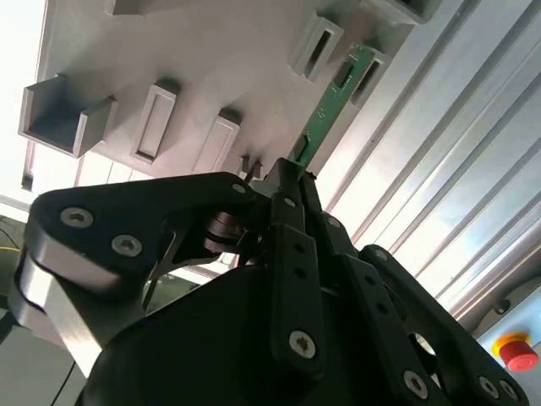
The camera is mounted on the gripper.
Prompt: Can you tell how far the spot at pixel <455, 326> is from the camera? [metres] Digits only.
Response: 0.099

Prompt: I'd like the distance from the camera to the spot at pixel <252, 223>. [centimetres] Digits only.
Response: 11.9

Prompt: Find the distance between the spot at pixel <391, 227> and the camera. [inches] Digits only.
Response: 12.0

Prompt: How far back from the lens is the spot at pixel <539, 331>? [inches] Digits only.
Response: 12.5

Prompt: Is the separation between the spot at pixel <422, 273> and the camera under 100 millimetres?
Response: no

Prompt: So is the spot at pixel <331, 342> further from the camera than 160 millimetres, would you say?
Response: no

